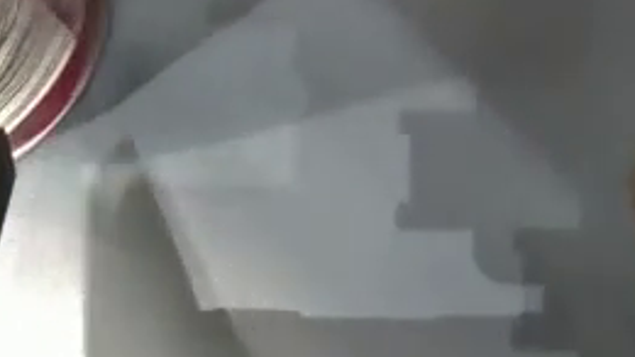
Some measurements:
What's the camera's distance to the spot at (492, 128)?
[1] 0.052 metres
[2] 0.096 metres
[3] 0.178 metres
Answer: 3
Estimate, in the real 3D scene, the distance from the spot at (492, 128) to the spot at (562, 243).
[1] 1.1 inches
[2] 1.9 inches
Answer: 1
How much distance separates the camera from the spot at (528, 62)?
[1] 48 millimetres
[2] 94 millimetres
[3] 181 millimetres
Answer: 3
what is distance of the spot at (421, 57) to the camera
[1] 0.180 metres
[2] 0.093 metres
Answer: 1
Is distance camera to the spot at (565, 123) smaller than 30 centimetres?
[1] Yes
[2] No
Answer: 1
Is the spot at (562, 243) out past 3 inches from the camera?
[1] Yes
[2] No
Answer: 1
